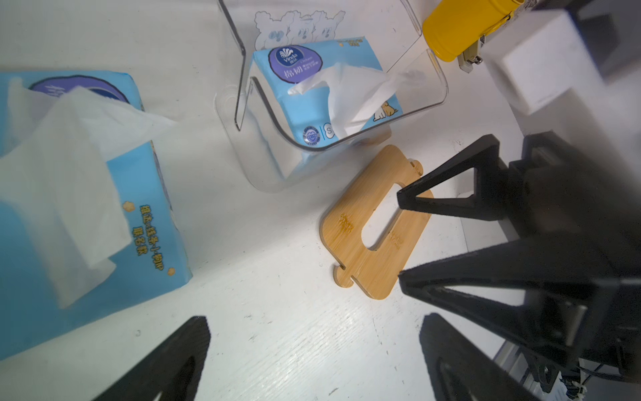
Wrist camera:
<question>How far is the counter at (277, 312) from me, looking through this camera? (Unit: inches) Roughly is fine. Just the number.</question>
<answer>8</answer>
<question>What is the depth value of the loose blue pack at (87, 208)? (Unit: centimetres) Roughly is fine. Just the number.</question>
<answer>8</answer>
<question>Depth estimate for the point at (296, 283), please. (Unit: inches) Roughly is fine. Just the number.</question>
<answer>9</answer>
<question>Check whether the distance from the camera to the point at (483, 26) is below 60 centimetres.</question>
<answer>Yes.</answer>
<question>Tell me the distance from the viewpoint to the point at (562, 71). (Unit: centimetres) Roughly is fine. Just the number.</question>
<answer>8</answer>
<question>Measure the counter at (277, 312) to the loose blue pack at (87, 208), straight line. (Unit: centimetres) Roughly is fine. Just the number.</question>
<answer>16</answer>
